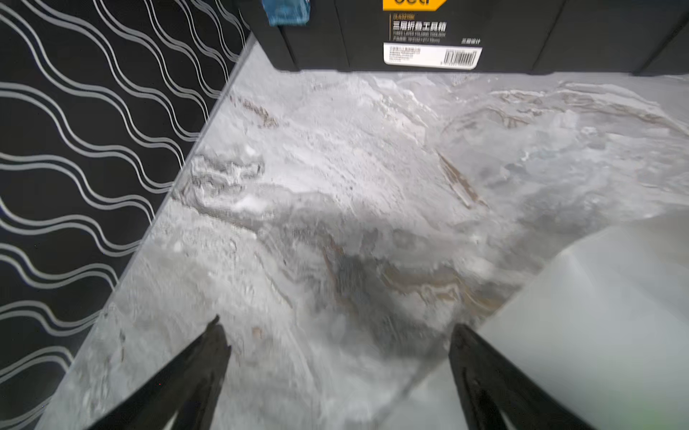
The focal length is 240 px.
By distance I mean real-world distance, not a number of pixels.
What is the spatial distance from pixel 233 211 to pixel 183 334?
0.104m

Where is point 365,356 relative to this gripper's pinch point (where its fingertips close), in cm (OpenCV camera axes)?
(1.7, 4.4, 6.3)

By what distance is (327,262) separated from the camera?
19.2 centimetres

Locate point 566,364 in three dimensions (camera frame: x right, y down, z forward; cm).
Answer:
(12.5, 8.4, 13.3)

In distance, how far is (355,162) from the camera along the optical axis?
0.224 metres

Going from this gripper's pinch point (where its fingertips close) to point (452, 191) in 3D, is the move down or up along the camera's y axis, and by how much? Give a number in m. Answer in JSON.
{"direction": "up", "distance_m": 0.059}

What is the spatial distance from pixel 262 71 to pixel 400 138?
0.733 feet

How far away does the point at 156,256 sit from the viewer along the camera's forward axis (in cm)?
24.3

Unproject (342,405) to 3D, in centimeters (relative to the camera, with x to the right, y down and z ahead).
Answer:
(0.2, 11.9, 15.1)

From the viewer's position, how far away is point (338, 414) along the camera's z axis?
0.491 ft

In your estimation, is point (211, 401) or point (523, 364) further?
point (523, 364)

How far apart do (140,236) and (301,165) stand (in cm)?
20.5

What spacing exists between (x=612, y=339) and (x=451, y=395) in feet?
0.302

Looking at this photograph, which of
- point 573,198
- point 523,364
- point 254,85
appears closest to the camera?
point 523,364

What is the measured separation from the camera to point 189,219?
0.252 meters

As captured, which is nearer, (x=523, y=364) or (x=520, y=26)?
(x=523, y=364)

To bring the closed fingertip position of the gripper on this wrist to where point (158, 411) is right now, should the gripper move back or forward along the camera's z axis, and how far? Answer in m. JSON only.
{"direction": "back", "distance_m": 0.030}

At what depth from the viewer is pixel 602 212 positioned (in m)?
0.158

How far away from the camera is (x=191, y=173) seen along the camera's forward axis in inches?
11.09

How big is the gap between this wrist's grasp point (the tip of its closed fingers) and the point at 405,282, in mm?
89

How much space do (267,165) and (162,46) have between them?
176 millimetres

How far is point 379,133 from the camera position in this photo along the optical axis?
0.231m

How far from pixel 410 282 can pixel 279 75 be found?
0.927 feet

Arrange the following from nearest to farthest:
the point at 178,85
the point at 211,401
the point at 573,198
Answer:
1. the point at 211,401
2. the point at 573,198
3. the point at 178,85

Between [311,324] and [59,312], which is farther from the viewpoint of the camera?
[59,312]

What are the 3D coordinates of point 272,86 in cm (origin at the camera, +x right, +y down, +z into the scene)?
(-8.5, -14.0, 30.7)

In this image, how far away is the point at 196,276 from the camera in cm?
21.9
